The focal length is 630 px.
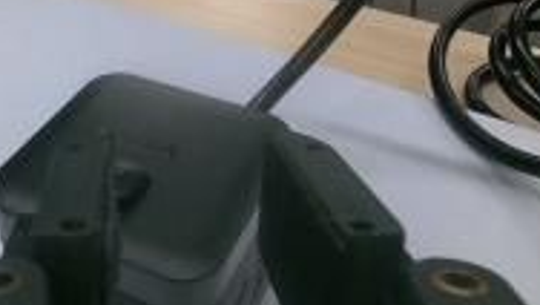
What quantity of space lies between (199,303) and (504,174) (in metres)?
0.151

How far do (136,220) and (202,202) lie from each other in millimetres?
15

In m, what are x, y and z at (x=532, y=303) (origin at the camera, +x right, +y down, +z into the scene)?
(0.074, 0.044, 0.201)

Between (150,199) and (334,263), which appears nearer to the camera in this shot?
(334,263)

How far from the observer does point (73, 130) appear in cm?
15.1

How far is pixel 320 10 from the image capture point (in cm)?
36.8

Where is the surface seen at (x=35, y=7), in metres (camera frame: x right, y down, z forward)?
(-0.121, -0.076, 0.309)

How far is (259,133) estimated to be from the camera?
0.520 feet

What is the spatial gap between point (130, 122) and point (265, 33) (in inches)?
7.89

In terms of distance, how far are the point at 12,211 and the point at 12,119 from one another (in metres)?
0.122

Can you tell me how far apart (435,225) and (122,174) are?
0.120m

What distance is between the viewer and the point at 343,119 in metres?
0.259

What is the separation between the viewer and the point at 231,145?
0.153m

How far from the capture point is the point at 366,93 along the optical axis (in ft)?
0.898

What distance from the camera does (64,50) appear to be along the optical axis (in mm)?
281

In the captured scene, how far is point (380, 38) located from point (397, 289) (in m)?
0.288

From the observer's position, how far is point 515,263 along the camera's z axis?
213 millimetres

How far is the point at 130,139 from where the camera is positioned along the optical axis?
151 mm

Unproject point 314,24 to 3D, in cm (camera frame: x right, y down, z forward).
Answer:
(2.3, -7.1, 35.6)
